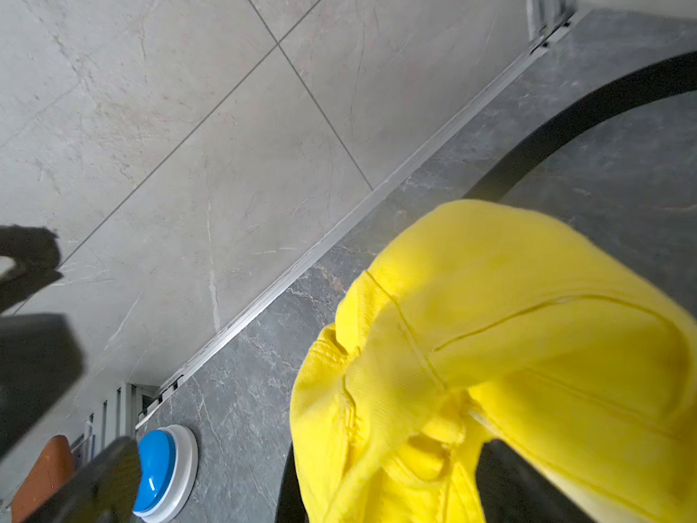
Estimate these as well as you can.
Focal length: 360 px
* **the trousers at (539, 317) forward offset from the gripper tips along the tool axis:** 5.8 centimeters
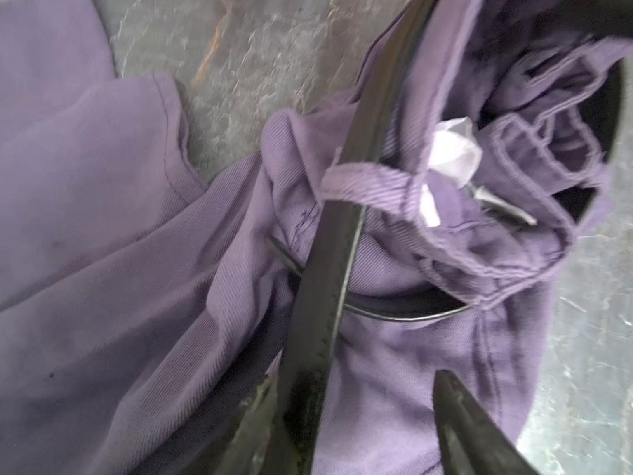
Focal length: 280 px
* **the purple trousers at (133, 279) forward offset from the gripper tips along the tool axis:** 7.7 centimeters
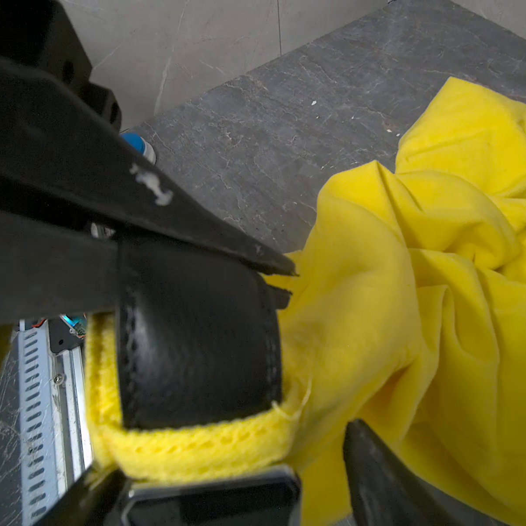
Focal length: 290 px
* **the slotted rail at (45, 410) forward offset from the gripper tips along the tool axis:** 16.5 centimeters
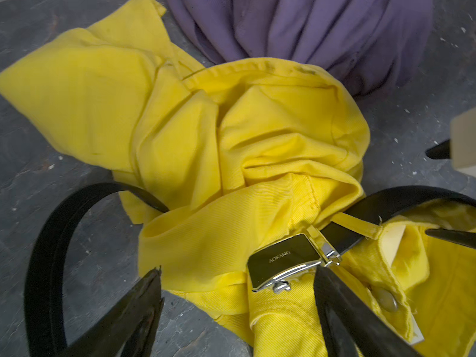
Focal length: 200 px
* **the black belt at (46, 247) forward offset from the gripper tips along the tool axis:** 10.1 centimeters
